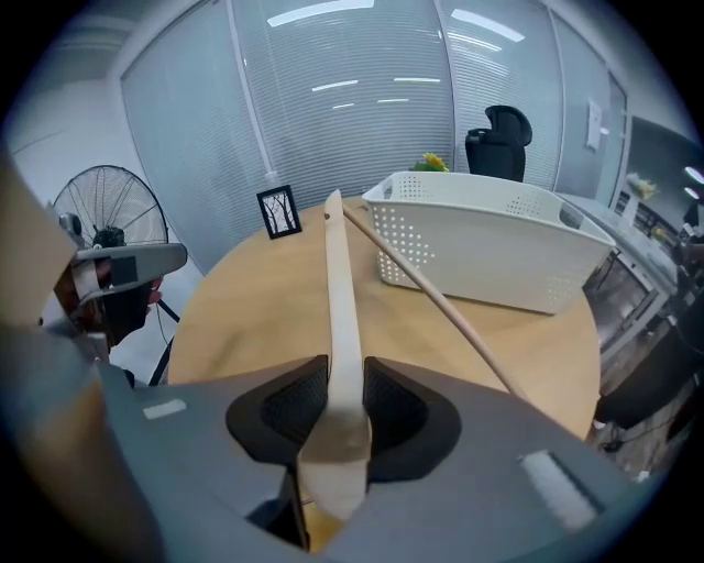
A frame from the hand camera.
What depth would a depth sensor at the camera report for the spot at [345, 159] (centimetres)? 80.2 cm
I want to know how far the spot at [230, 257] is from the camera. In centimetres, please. 48.4 cm
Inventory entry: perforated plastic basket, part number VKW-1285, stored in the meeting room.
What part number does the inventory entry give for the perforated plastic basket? The part number given is VKW-1285.
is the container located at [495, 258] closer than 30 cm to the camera yes
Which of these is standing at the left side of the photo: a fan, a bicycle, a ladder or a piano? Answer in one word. Fan
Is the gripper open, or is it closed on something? The gripper is closed on a long, pale wooden utensil.
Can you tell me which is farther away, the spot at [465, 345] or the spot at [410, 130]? the spot at [410, 130]
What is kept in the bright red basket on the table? The basket is white, not red.
